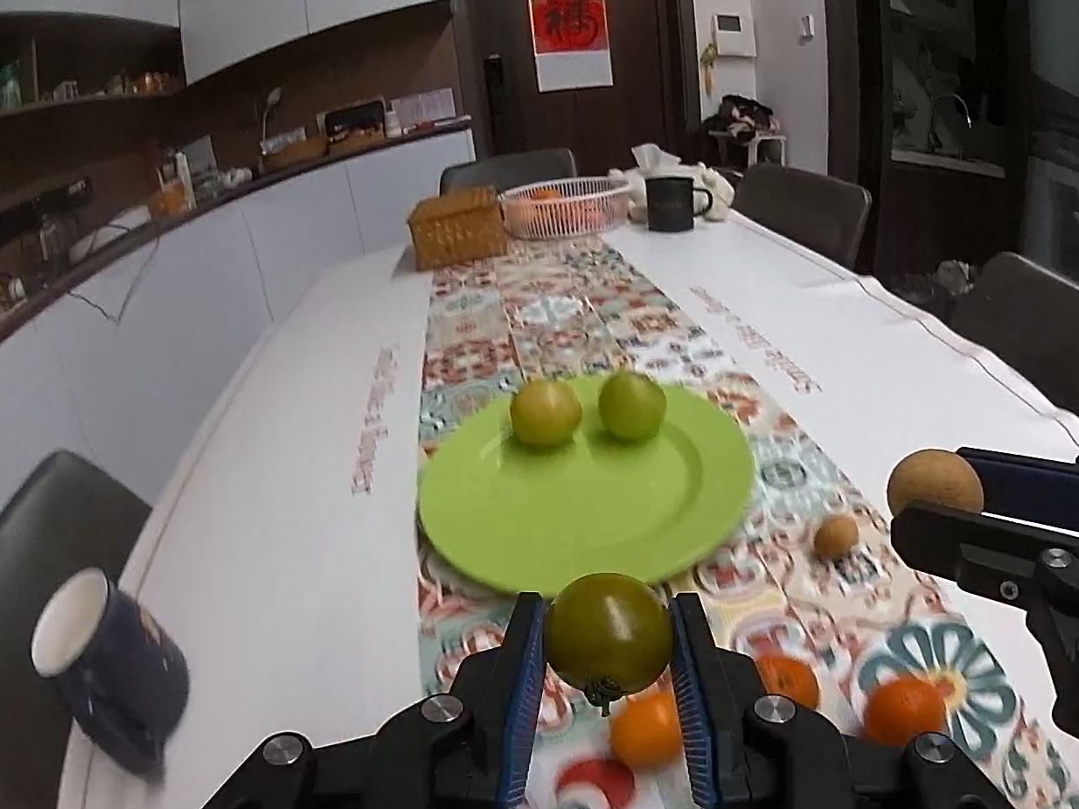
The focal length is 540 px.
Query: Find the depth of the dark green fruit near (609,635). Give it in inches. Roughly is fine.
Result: 4 inches.
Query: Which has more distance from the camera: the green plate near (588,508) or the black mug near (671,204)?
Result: The black mug.
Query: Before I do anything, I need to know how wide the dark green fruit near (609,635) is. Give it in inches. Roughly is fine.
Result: 1 inch.
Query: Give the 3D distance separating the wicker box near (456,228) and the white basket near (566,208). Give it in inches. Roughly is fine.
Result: 8 inches.
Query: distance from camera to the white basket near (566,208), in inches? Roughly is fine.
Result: 34 inches.
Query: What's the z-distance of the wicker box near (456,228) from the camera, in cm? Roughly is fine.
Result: 80 centimeters.
